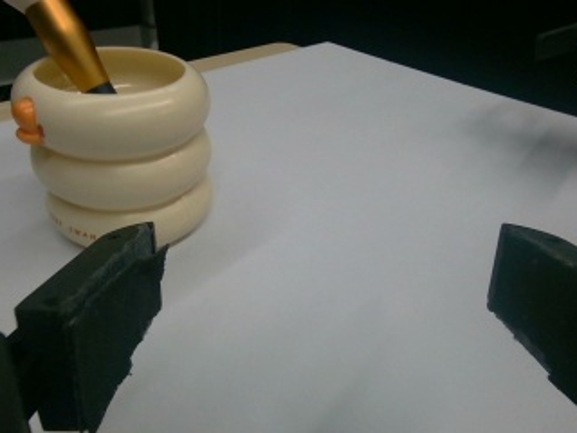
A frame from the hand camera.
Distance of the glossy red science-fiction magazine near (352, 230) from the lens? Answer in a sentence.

I can't see the glossy red science-fiction magazine here.

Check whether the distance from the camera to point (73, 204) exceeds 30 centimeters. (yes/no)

no

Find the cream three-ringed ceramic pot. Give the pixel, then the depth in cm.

(118, 143), 19.5 centimeters

